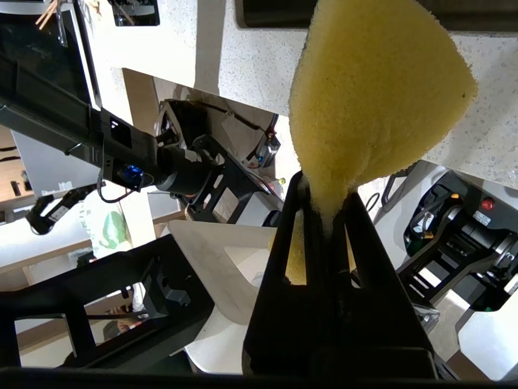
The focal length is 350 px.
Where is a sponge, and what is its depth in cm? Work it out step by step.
Position in the image: (372, 92)
Edge pixels: (293, 143), (438, 21)
Size in the image = √((438 - 293)² + (143 - 21)²) = 189 px
Physical size ≈ 5.2 cm
Distance from the camera = focal length × physical size / size in the image = 350 × 5.2 / 189 = 9.6 cm
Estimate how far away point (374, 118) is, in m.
0.096
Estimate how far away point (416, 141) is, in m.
0.101
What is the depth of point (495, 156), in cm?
25.2
